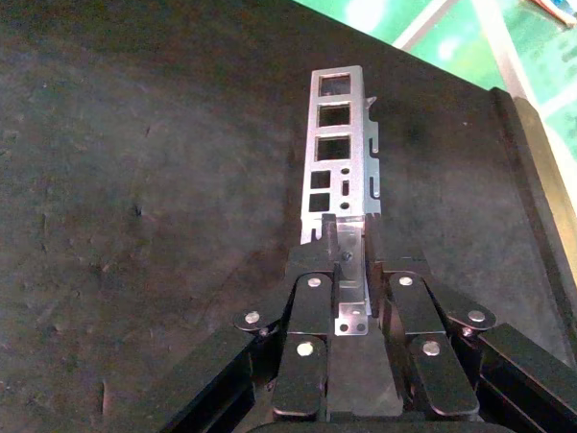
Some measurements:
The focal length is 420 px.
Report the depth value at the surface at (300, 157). Estimated at 22.2 centimetres.
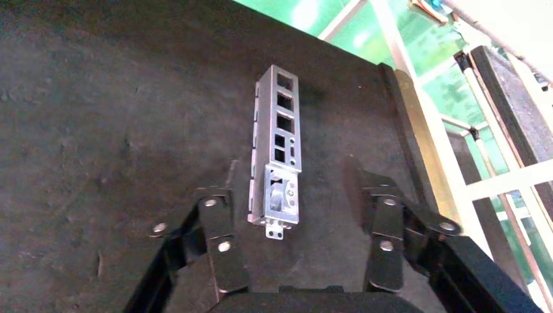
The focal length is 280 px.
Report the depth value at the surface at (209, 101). Estimated at 21.0 centimetres.
